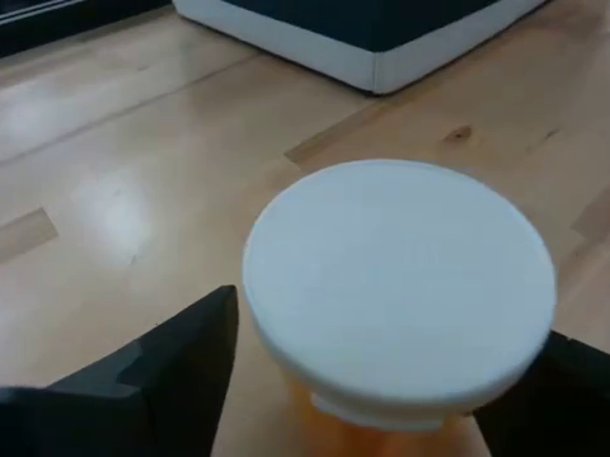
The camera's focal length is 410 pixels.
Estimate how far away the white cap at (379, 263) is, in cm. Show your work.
True span ≈ 5.0 cm
Endpoints: (305, 176), (493, 398)
Apparent span = sqrt((493 - 305)^2 + (398 - 176)^2) = 291 px
Depth = focal length * true span / apparent span = 410 * 5.0 / 291 = 7.0 cm
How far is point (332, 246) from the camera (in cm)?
7.1
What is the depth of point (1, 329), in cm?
14.0
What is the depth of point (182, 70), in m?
0.262
